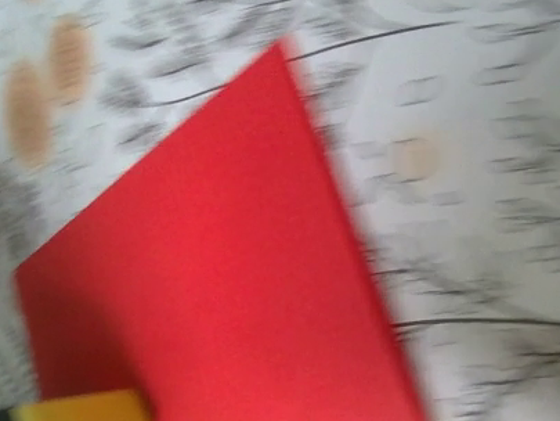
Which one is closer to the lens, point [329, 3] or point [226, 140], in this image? point [329, 3]
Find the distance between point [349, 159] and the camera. 0.120 metres
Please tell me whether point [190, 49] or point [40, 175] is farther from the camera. point [40, 175]
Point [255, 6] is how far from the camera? 0.133 metres
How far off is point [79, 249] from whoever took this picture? 0.207 metres
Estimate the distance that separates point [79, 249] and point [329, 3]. 0.138 metres
